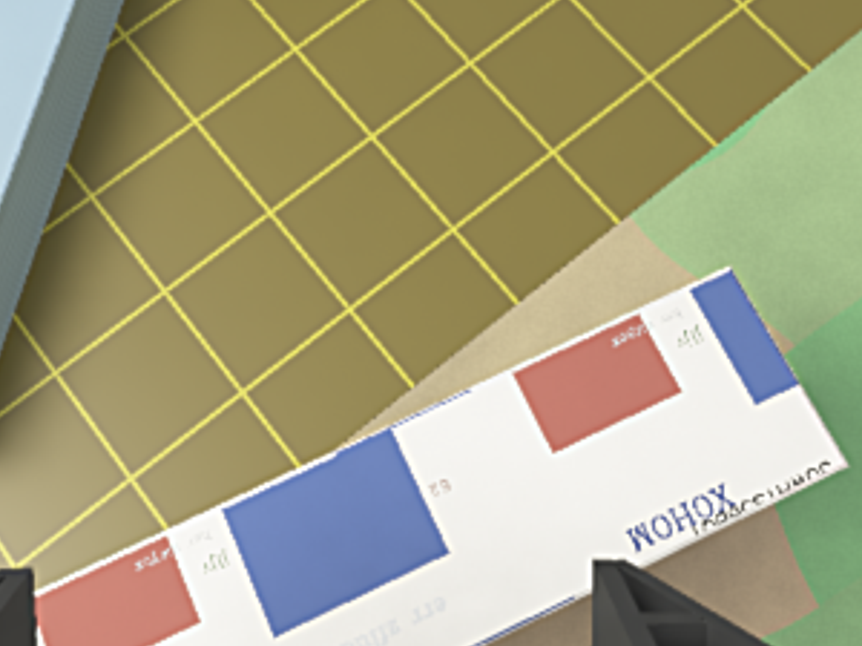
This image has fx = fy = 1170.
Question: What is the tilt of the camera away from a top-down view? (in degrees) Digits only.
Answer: 15

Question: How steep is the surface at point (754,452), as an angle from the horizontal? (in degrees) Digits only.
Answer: 0

